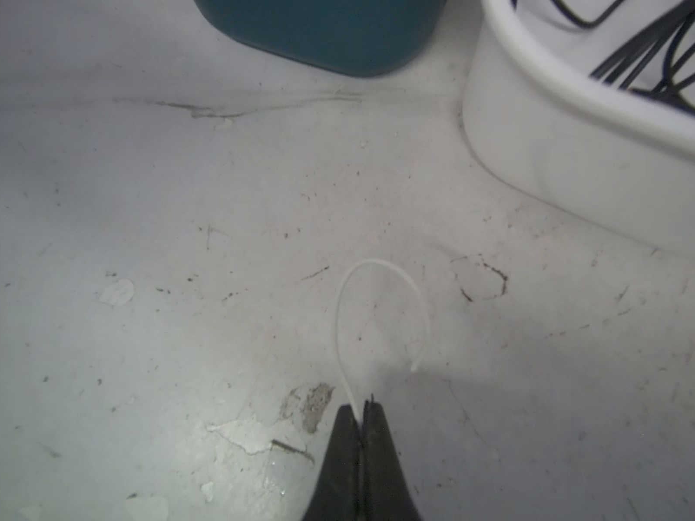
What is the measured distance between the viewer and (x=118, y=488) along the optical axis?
117 mm

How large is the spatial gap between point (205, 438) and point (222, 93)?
16.0 centimetres

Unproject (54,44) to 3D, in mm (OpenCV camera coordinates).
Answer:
(-181, -126, 184)

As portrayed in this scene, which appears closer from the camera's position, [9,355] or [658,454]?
[658,454]

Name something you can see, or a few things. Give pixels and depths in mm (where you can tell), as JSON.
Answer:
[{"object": "thin white flexible wire", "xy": [335, 320]}, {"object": "marble tabletop", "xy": [126, 202], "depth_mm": 150}]

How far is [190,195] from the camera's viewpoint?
14.8 cm

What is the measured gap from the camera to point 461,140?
145 millimetres

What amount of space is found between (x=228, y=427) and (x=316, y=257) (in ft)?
0.24

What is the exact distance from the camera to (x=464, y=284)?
0.415ft

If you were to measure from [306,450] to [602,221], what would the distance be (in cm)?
14.8

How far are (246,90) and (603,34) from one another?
0.652 ft

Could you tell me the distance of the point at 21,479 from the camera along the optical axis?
0.395ft

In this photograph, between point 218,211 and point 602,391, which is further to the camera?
point 218,211

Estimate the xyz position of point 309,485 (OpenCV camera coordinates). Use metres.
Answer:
(-0.014, 0.078, 0.112)

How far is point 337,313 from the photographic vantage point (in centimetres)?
12.8

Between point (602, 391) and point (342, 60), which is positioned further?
point (342, 60)

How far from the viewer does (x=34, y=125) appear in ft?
0.55

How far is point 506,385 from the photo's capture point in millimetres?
115
